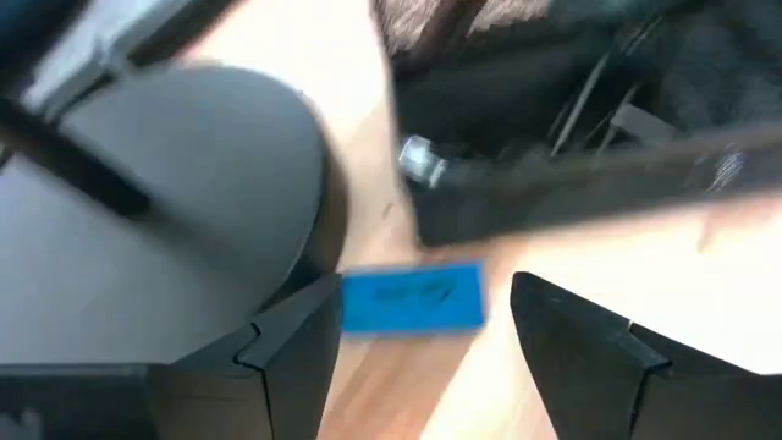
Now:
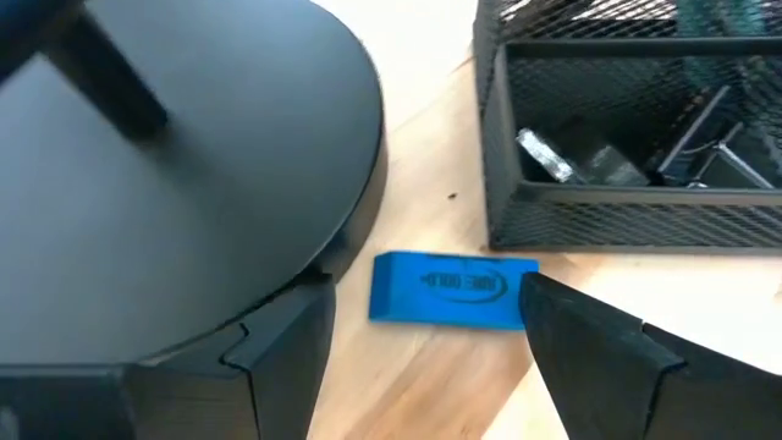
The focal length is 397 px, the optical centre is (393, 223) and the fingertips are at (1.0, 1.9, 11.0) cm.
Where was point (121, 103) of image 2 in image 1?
[106, 194]
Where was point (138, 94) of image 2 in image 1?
[120, 184]
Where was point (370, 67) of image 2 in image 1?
[310, 115]
